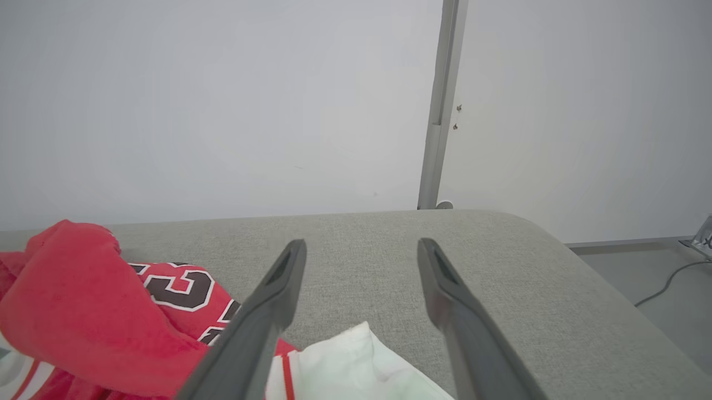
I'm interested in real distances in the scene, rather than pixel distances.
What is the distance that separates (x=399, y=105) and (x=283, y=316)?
50.3 centimetres

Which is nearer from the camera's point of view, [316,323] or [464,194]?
[316,323]

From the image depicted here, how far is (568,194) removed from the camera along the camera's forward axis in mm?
767

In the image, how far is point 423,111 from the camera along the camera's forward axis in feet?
1.762

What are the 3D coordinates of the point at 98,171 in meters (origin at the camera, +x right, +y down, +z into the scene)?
(-0.484, -0.054, 0.504)

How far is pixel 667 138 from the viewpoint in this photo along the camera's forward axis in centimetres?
71.7

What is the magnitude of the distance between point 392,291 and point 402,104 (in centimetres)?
37.2

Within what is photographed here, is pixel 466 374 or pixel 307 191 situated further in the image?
pixel 307 191

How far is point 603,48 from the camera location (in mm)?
586

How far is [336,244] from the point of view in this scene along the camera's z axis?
0.349 meters

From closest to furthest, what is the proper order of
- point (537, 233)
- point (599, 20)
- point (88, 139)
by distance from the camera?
point (537, 233), point (88, 139), point (599, 20)

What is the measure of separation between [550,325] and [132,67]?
662 mm

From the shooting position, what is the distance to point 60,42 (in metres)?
0.401

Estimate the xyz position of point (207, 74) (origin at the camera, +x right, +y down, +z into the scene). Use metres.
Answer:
(-0.249, -0.210, 0.456)

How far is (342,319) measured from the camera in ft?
0.806

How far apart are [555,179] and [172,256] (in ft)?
2.855

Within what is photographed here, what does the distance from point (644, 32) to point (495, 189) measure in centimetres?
47.2

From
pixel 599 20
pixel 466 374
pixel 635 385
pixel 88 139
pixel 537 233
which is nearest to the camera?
pixel 466 374

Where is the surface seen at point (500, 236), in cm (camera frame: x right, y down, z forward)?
(20.4, 5.3, 38.8)

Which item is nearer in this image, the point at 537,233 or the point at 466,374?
the point at 466,374

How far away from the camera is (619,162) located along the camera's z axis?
0.737 m

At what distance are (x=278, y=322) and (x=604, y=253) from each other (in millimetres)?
1157

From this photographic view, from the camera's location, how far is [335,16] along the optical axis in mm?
445
